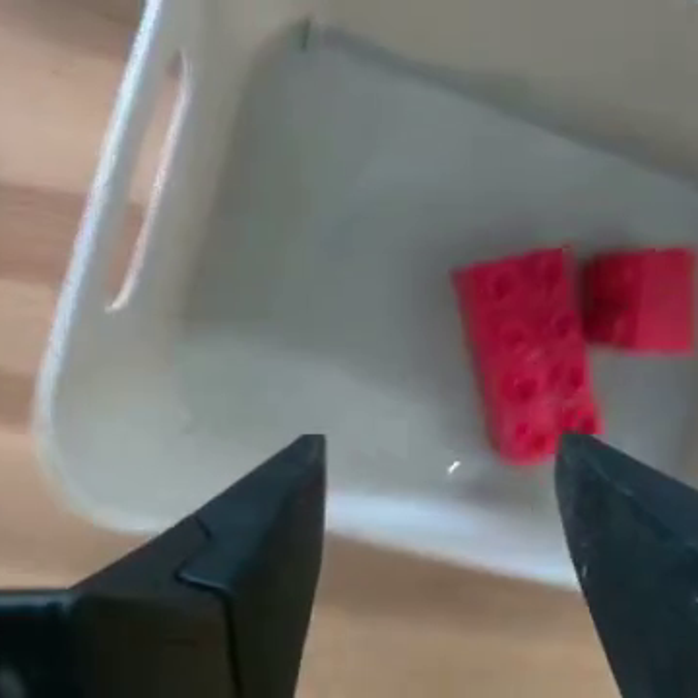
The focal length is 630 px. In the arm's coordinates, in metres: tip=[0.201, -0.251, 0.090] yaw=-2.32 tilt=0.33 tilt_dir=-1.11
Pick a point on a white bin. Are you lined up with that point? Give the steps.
White bin: pixel (396, 125)
Spot straight below the gripper: (383, 391)
Gap right in the picture ~ 0.005 m
Gap up in the picture ~ 0.088 m
Picture right, in the arm's axes = (cos(yaw), sin(yaw)) = (cos(-2.32), sin(-2.32)) = (-0.681, -0.732)
Picture up, in the arm's axes = (-sin(yaw), cos(yaw)) = (0.732, -0.681)
Move = gap right * picture right + gap up * picture up = 0.005 * (-0.681, -0.732) + 0.088 * (0.732, -0.681) = (0.061, -0.064) m
Goal = tip + move = (0.201, -0.251) + (0.061, -0.064) = (0.262, -0.315) m
Length of the move = sqrt(0.061**2 + (-0.064)**2) = 0.088 m
Lined up (within 0.02 m)? 0.088 >= 0.02, so no
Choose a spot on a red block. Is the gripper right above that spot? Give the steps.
Red block: pixel (640, 287)
Spot straight below the gripper: (383, 391)
Gap right in the picture ~ 0.076 m
Gap up in the picture ~ 0.033 m
Picture right, in the arm's axes = (cos(yaw), sin(yaw)) = (cos(-2.32), sin(-2.32)) = (-0.681, -0.732)
Picture up, in the arm's axes = (-sin(yaw), cos(yaw)) = (0.732, -0.681)
Move = gap right * picture right + gap up * picture up = 0.076 * (-0.681, -0.732) + 0.033 * (0.732, -0.681) = (-0.028, -0.078) m
Goal = tip + move = (0.201, -0.251) + (-0.028, -0.078) = (0.173, -0.329) m
Length of the move = sqrt((-0.028)**2 + (-0.078)**2) = 0.083 m
Lined up (within 0.02 m)? 0.083 >= 0.02, so no
